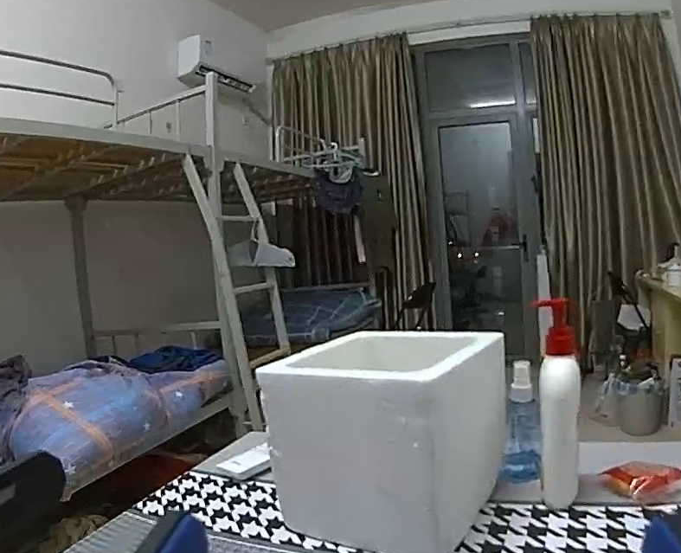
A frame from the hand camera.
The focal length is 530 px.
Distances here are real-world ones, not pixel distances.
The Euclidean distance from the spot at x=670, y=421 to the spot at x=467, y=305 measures 206 cm.
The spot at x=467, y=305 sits 413 cm from the camera.
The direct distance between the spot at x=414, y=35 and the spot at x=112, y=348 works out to 325 cm.
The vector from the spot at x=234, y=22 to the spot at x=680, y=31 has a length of 350 cm.
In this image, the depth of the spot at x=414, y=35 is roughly 405 cm.
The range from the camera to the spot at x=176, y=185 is 278 cm.
